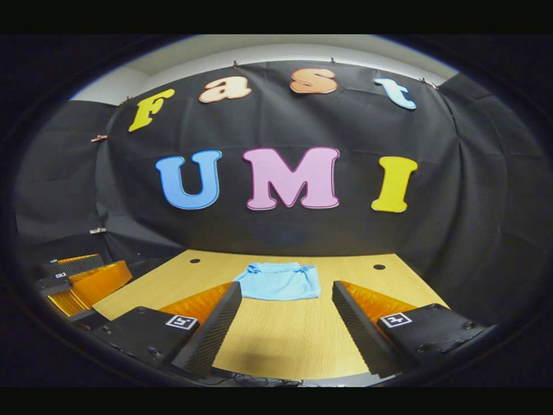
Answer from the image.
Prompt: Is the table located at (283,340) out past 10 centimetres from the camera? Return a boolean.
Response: true

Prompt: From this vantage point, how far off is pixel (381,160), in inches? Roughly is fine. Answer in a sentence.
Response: Pixel (381,160) sits 23 inches from the camera.

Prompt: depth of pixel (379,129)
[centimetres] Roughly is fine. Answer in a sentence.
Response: Pixel (379,129) has a depth from the camera of 54 centimetres.

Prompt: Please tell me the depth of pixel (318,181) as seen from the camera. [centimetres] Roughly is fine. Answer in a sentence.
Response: Measured from the camera, pixel (318,181) is 66 centimetres away.

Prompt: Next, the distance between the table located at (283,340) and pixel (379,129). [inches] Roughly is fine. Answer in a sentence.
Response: The estimated distance from pixel (379,129) to the table located at (283,340) is 35 inches.

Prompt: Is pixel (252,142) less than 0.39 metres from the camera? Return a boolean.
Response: false

